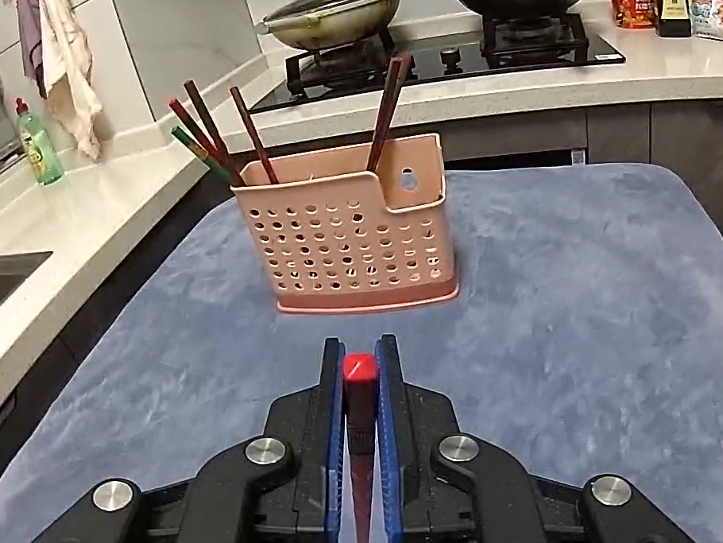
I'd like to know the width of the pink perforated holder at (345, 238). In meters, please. That'd be about 0.176 meters.
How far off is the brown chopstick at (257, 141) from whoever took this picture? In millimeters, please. It's 466 millimeters away.
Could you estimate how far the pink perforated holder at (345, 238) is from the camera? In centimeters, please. The pink perforated holder at (345, 238) sits about 43.3 centimeters away.
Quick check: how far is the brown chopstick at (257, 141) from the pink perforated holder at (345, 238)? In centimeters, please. About 13.2 centimeters apart.
